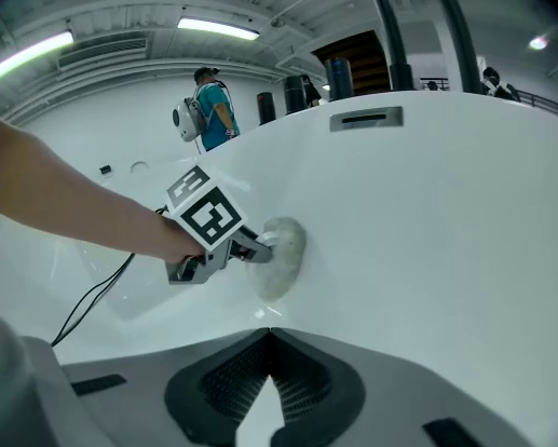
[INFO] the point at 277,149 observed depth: 12.9 in.
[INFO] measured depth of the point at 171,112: 87.3 in.
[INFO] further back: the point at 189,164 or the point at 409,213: The point at 189,164.
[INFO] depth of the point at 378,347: 7.8 in.
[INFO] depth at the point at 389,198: 7.7 in.
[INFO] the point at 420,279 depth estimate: 6.7 in.
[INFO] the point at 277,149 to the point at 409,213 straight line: 10.4 in.
